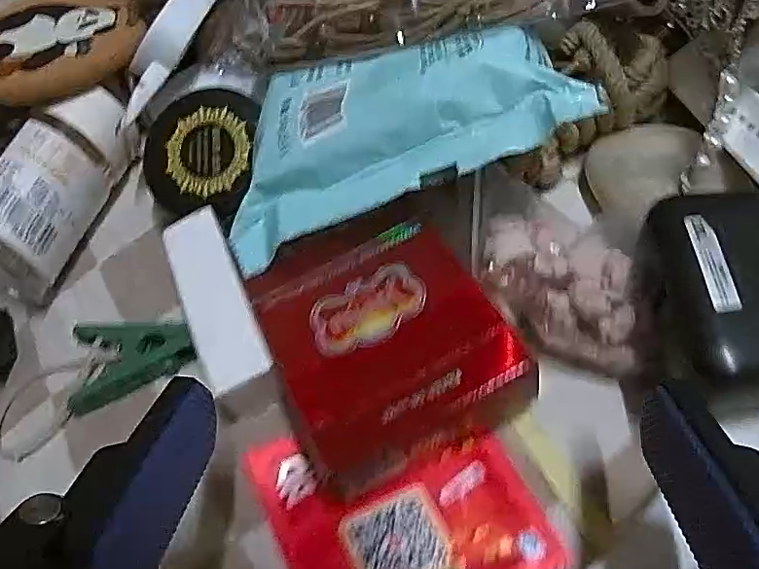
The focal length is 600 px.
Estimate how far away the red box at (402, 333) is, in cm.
14.8
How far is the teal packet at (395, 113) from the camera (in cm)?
17.1
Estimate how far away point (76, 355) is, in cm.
17.8
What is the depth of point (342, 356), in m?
0.143
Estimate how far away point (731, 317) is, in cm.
12.3
